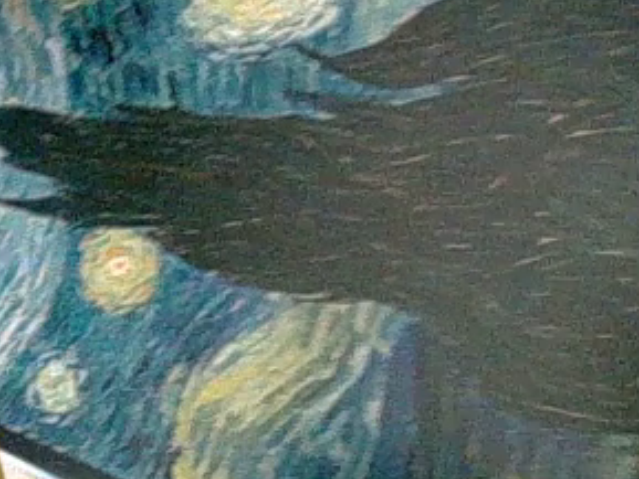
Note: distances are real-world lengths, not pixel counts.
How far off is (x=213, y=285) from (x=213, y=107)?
0.028m

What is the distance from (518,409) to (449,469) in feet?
0.038

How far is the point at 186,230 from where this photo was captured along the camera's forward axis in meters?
0.133

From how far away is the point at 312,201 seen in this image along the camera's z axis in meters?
0.125

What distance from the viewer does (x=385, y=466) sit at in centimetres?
11.5

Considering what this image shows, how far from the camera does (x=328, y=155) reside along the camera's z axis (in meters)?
0.126

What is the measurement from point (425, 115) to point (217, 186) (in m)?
0.034

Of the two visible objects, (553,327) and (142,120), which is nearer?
(553,327)

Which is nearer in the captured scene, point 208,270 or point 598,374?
point 598,374

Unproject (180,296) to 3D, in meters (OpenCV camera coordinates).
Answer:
(-0.021, 0.008, 0.132)

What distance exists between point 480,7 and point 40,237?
8.0 centimetres

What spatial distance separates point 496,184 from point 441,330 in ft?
0.067

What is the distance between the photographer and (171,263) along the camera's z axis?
133mm

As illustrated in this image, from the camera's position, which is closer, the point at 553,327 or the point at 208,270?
the point at 553,327

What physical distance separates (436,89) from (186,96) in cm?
4.1

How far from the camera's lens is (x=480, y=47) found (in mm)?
118

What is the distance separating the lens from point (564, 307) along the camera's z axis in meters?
0.109

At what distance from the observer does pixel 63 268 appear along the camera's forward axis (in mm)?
141

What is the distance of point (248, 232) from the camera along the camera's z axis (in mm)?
129

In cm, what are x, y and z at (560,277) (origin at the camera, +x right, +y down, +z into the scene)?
(3.0, 0.5, 11.0)

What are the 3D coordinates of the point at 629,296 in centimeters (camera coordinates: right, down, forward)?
(3.8, 0.7, 10.6)
